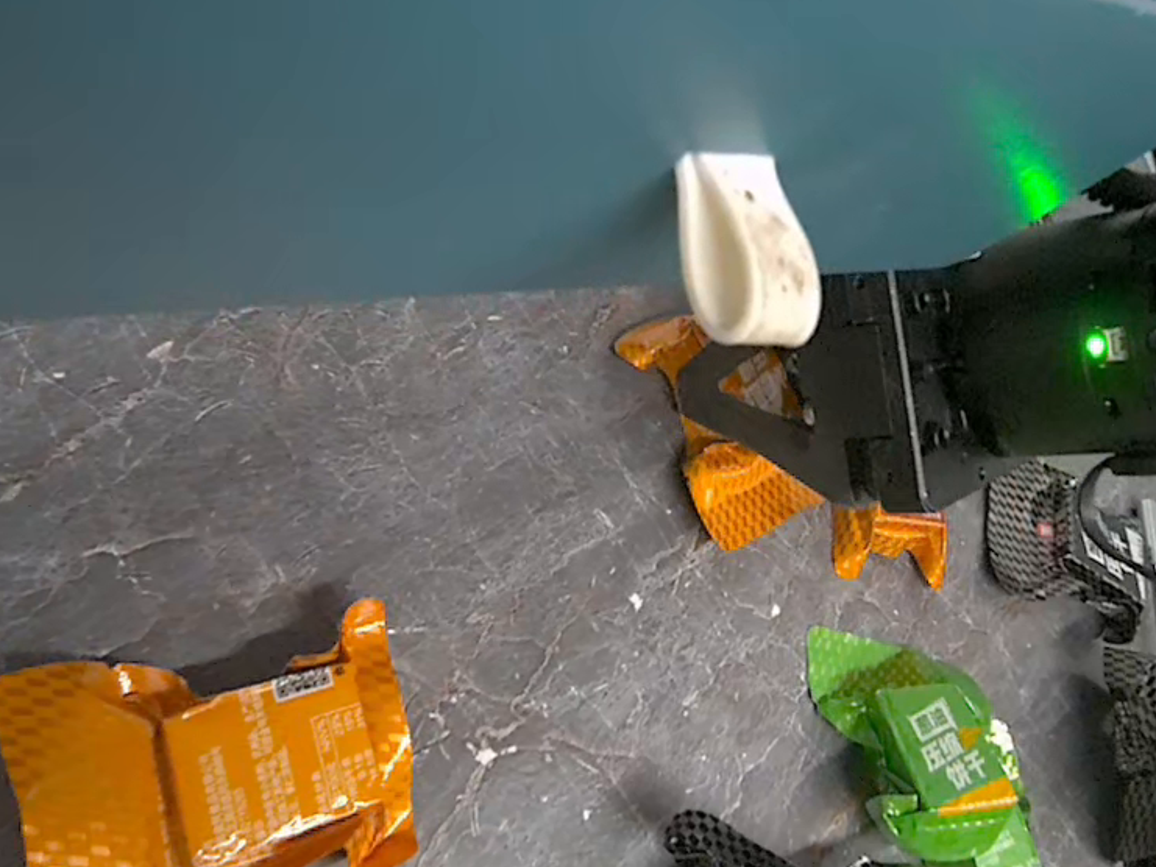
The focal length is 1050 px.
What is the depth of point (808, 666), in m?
0.335
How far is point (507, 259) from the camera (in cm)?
13.2
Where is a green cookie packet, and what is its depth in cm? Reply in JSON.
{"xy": [913, 714], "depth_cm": 32.1}
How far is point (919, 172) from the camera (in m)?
0.152
